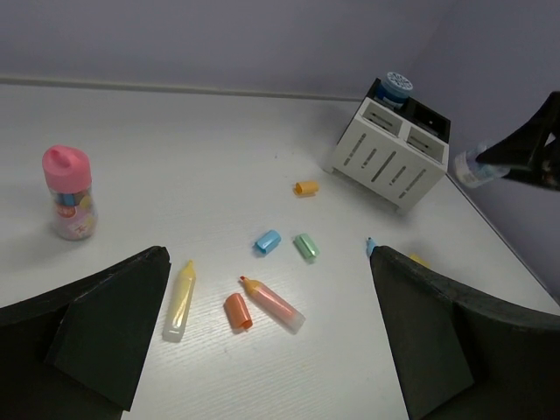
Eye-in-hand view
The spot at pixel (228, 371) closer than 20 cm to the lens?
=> no
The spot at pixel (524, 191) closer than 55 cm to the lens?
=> no
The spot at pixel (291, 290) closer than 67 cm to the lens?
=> yes
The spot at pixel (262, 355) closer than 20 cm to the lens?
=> no
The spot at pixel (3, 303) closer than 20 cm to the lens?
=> no
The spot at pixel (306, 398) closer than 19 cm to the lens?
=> no
